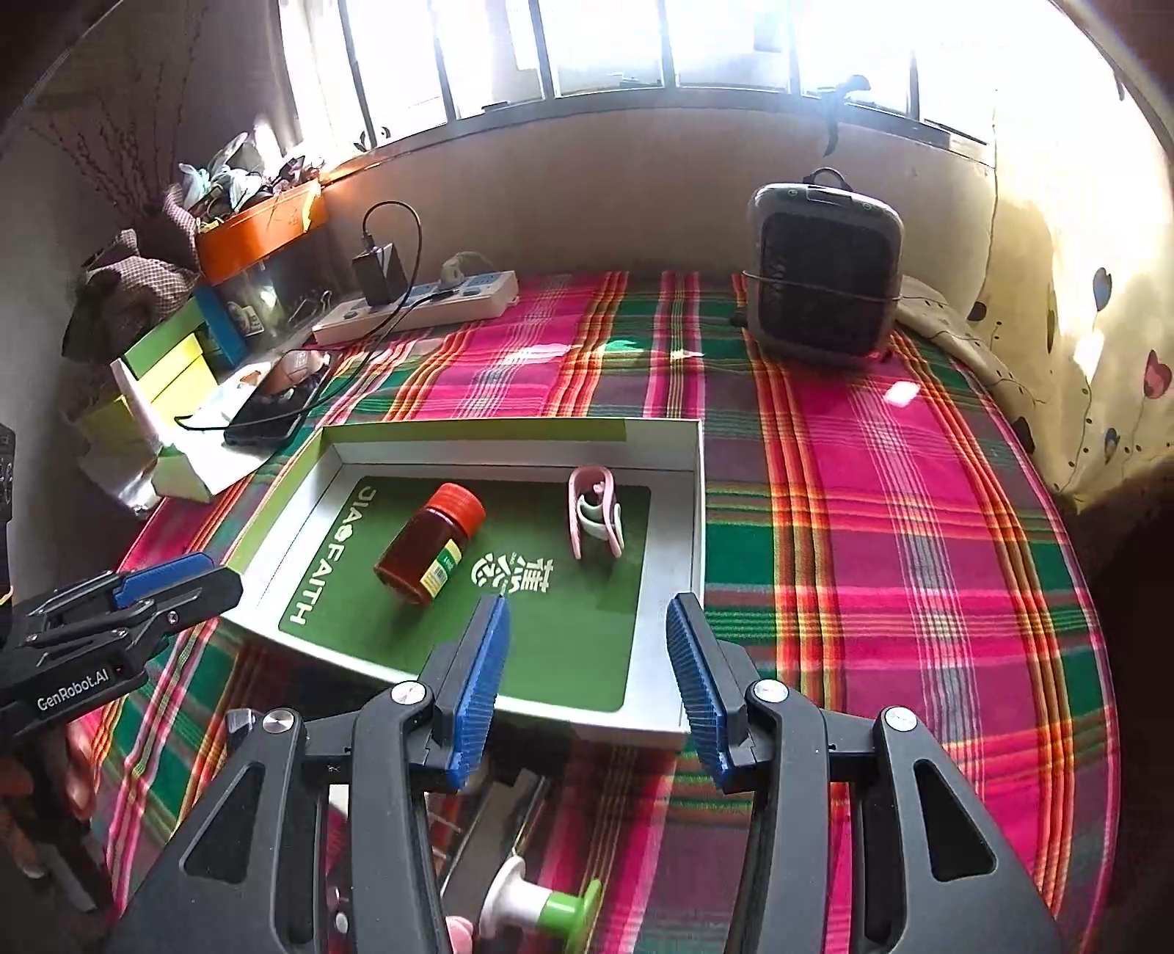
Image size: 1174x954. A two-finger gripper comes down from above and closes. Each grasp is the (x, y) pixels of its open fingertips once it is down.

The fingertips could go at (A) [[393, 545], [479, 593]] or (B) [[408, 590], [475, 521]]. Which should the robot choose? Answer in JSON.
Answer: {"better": "A", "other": "too_narrow"}

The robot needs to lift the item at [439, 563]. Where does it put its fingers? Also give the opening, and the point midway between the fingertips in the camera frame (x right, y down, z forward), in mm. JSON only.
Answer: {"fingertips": [[379, 603], [502, 514]], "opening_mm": 78, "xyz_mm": [-70, 32, 214]}

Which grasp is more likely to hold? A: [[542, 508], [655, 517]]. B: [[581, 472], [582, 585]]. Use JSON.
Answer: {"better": "A", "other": "blocked"}

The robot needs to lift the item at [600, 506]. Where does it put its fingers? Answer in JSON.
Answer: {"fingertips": [[552, 527], [642, 517]]}

